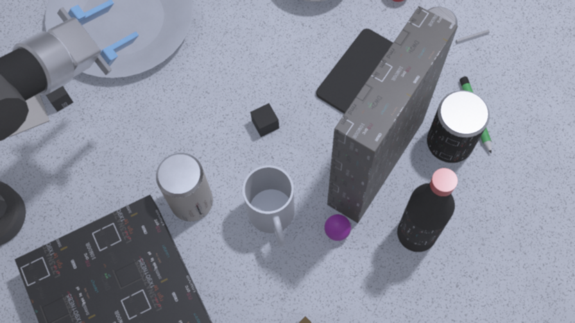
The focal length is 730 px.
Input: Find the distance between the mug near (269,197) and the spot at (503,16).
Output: The distance is about 0.50 m.
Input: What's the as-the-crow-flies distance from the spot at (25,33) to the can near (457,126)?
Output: Straight line: 0.73 m.
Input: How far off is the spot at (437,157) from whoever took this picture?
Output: 1.12 m from the camera.
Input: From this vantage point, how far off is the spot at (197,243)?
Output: I'd estimate 1.09 m.
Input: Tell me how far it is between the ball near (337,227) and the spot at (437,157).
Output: Roughly 0.20 m.
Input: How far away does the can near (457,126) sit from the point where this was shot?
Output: Depth: 1.03 m.
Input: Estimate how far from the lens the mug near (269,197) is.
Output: Close to 1.11 m.
